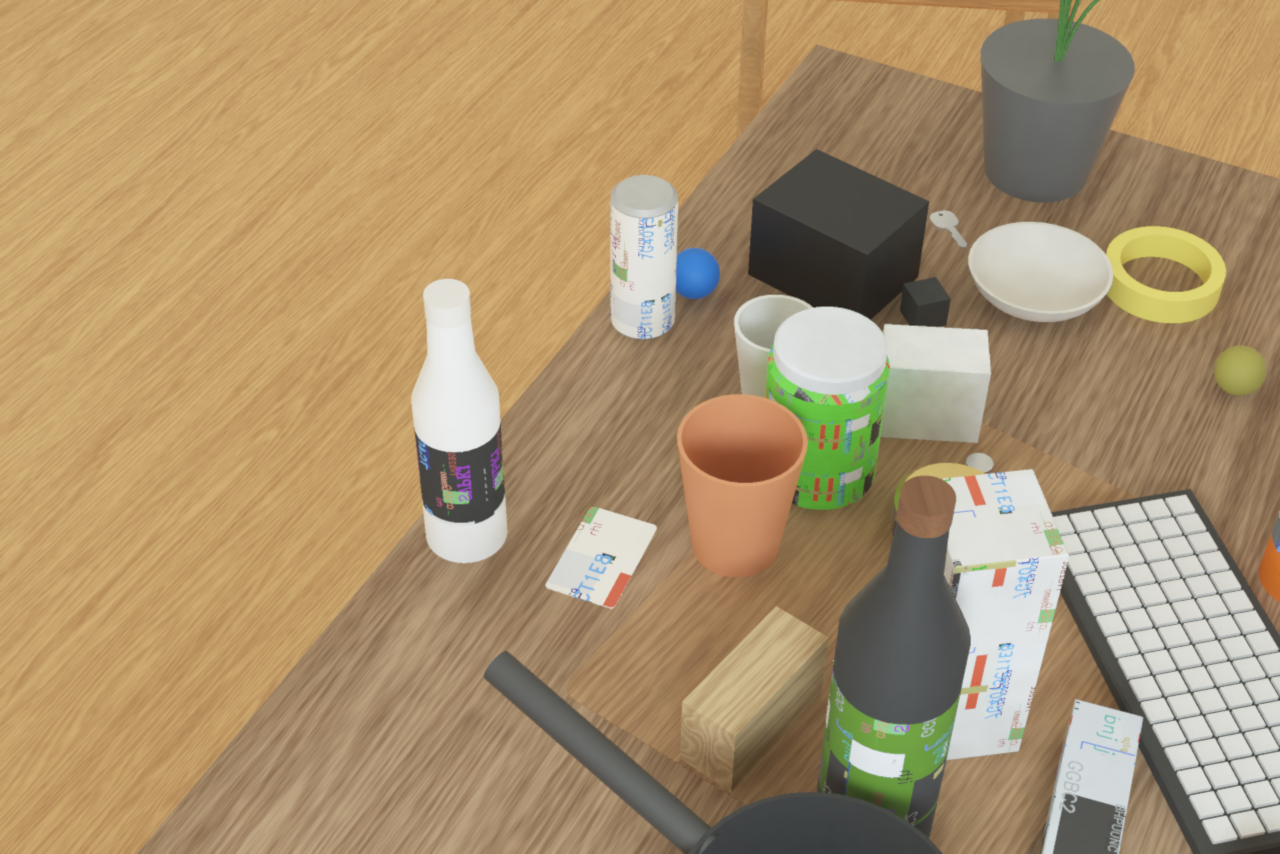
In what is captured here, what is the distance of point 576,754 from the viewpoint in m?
1.10

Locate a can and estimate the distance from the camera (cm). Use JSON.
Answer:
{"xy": [643, 256], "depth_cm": 144.8}

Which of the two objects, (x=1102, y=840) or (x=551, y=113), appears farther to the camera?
(x=551, y=113)

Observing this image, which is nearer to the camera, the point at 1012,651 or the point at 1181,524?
the point at 1012,651

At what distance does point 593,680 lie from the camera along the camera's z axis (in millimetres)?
1264

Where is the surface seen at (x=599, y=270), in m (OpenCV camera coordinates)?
(-0.057, -0.220, 2.586)

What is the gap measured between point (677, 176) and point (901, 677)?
179.2cm

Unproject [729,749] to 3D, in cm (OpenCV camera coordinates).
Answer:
(5.7, 20.5, 117.0)

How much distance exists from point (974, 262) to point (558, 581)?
0.48m

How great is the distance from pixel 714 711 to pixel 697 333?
0.44m

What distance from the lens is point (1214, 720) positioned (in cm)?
122.3

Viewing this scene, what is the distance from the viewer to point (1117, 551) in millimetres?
1330

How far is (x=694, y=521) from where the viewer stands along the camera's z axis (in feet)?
4.29

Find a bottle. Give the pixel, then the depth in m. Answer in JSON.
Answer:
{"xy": [899, 668], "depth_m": 1.027}

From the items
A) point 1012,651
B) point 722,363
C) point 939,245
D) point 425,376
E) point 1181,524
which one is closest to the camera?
point 1012,651

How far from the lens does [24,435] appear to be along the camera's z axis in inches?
92.26

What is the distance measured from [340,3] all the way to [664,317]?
1770 millimetres

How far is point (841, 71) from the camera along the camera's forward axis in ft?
5.90

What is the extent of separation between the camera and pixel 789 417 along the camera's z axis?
1.30 metres
